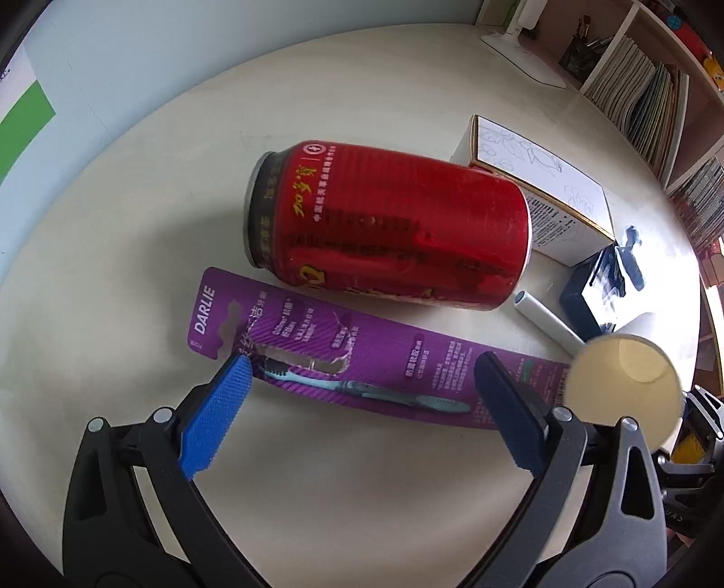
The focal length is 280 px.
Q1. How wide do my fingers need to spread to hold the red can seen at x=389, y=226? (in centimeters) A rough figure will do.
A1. Around 5 cm, I'd say.

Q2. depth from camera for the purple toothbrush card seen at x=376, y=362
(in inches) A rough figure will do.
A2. I'd say 4 in.

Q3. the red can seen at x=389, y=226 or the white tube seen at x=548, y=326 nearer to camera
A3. Should be the red can.

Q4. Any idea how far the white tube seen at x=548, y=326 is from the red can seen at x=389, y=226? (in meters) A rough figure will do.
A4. My estimate is 0.12 m.

